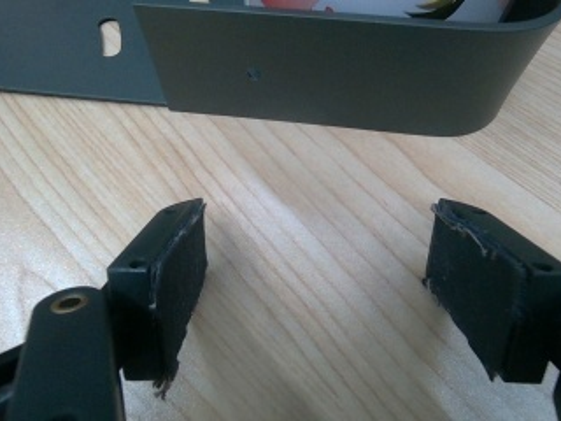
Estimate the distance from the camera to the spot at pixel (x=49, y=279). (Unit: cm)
Looks like 10.6 centimeters.

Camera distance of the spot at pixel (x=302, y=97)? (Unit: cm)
Somewhere near 12.3 centimeters.

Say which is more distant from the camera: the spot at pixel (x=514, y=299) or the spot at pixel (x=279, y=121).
The spot at pixel (x=279, y=121) is the farther one.

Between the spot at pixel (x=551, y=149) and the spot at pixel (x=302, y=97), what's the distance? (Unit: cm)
Approximately 8.6 centimeters.

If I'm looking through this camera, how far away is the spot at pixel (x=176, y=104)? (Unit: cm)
Estimated at 13.3 centimeters.

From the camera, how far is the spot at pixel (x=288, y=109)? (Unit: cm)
Roughly 12.9 centimeters from the viewpoint.

